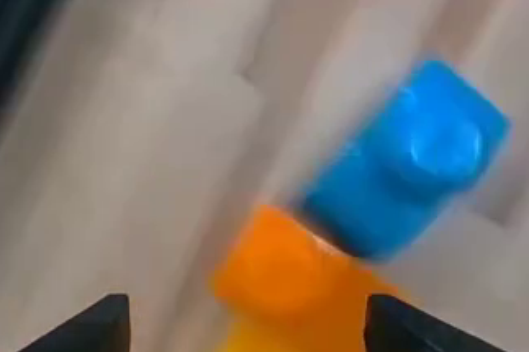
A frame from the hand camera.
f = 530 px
Suppose an object were set at the exact midpoint of the orange block seen at (x=290, y=282) and the blue block seen at (x=415, y=159). Would it show up left of the orange block seen at (x=290, y=282) in the image?
No.
If I tell you to grab whichever is farther right in the image, which do you take, the orange block seen at (x=290, y=282) or the blue block seen at (x=415, y=159)?
The blue block.
If a horizontal line swept up the image from its bottom edge, which would it touch first, the orange block seen at (x=290, y=282) or the blue block seen at (x=415, y=159)?
The orange block.
